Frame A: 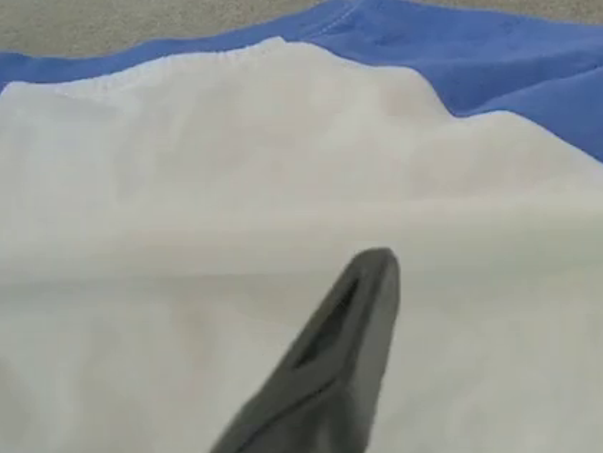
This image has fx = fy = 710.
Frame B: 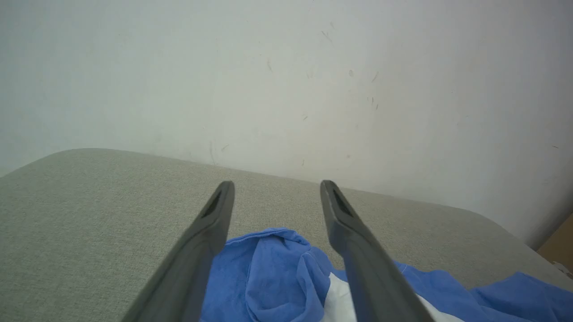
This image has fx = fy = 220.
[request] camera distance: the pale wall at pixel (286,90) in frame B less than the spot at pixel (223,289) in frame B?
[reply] no
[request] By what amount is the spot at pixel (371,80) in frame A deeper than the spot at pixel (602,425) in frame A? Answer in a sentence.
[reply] The spot at pixel (371,80) in frame A is more remote from the camera than the spot at pixel (602,425) in frame A by 0.09 m.
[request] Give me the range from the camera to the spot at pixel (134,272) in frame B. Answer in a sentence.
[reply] The spot at pixel (134,272) in frame B lies at roughly 0.22 m from the camera.
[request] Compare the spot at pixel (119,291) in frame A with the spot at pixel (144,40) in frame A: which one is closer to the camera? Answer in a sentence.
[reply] Of the two, the spot at pixel (119,291) in frame A and the spot at pixel (144,40) in frame A, the one nearest the camera is the spot at pixel (119,291) in frame A.
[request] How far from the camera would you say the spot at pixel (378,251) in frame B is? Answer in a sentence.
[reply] The distance from the camera to the spot at pixel (378,251) in frame B is 0.07 m.
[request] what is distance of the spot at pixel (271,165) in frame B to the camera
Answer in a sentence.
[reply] Judging by eye, the spot at pixel (271,165) in frame B is 0.65 m from the camera.
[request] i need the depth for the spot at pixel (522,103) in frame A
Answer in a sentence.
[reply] Looking through the camera, the spot at pixel (522,103) in frame A is about 0.20 m away.
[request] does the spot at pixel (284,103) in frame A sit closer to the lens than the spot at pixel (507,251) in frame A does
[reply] no
